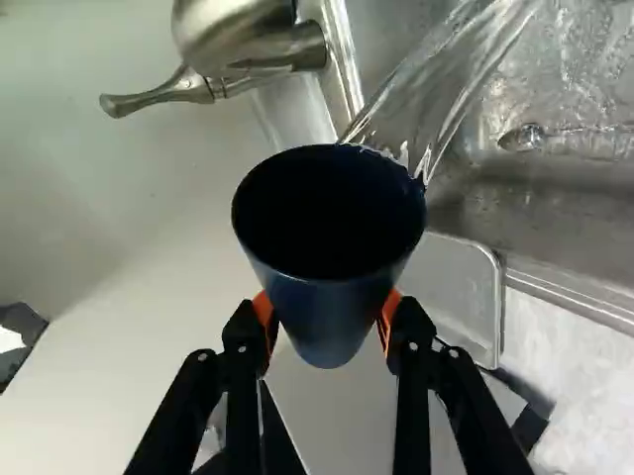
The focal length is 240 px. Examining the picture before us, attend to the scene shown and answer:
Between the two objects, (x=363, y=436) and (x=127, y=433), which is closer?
(x=363, y=436)

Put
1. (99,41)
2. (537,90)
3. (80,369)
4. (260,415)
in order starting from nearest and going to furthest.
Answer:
(260,415) → (99,41) → (537,90) → (80,369)

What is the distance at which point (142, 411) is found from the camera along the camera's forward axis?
0.44 m

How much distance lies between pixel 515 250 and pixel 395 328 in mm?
218

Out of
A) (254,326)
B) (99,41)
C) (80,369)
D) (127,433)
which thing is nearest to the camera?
(254,326)

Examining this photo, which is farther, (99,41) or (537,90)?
(537,90)

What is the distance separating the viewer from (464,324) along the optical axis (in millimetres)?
384

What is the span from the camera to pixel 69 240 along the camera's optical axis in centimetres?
32.7

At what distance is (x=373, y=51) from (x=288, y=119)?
0.17m

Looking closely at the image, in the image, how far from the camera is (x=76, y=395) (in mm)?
377

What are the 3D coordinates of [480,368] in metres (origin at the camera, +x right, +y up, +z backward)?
(0.243, -0.190, -0.370)

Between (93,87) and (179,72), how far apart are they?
14.8 centimetres

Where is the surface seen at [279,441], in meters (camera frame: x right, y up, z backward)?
(-0.076, -0.316, -0.383)

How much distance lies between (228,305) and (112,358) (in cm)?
19.8

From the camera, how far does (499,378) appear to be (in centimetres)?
37.6

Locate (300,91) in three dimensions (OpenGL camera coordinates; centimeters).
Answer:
(-4.3, 26.3, -39.6)

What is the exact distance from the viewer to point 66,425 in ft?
1.24

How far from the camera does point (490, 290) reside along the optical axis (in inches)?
11.78

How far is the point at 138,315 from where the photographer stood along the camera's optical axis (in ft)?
1.31

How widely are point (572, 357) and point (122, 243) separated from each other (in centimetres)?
61.4

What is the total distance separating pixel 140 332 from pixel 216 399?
1.324ft

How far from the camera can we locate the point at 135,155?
33.8 centimetres
